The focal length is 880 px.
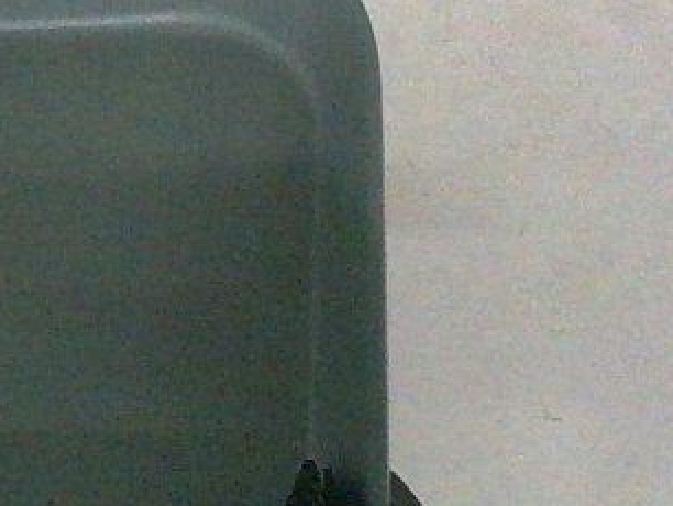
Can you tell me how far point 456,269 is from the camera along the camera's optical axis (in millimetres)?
188

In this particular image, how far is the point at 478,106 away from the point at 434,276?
0.210 feet

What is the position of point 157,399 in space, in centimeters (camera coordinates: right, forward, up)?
(-2.4, 11.4, -1.9)

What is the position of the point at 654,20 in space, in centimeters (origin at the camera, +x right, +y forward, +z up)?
(8.7, 25.6, 6.4)

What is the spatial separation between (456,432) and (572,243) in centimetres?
6.2

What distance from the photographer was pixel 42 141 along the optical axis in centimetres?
13.5

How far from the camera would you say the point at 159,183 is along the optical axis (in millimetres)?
132

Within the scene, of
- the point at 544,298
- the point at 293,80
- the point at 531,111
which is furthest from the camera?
the point at 531,111

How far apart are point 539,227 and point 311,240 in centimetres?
8.7

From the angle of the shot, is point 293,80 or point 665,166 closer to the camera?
point 293,80

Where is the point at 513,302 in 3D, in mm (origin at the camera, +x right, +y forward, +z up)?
(37, 189, -11)

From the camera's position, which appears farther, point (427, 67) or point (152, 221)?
point (427, 67)

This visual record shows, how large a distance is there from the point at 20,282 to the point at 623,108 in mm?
169

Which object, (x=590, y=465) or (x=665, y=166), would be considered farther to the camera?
(x=665, y=166)

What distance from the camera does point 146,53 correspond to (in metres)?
0.147

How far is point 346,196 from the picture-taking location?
137 mm

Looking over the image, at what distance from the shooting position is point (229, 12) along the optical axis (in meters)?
0.151

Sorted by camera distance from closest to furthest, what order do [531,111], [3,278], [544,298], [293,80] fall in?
[3,278], [293,80], [544,298], [531,111]

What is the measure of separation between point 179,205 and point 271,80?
0.032 m

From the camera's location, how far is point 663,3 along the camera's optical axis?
26.0cm

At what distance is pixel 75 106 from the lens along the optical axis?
0.139 metres

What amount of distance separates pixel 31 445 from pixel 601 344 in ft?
0.408

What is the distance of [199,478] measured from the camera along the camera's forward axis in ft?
0.356
